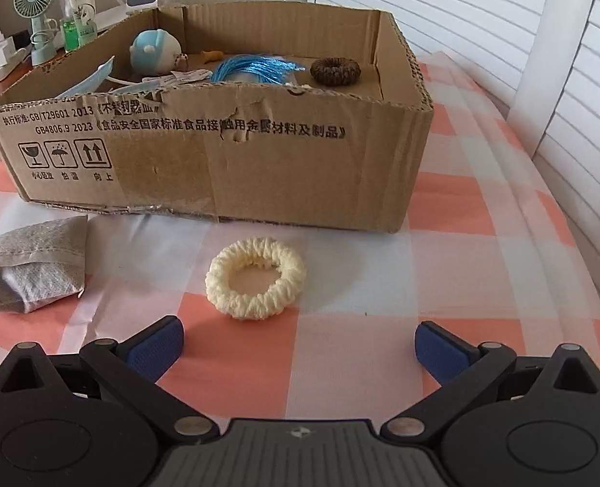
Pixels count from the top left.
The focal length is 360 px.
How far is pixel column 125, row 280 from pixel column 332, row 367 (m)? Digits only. 0.110
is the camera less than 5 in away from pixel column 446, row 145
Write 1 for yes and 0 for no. 0
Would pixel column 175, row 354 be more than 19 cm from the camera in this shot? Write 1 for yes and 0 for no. 0
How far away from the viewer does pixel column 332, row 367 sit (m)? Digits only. 0.145
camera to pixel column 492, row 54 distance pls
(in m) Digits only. 0.355
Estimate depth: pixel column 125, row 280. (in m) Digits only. 0.169
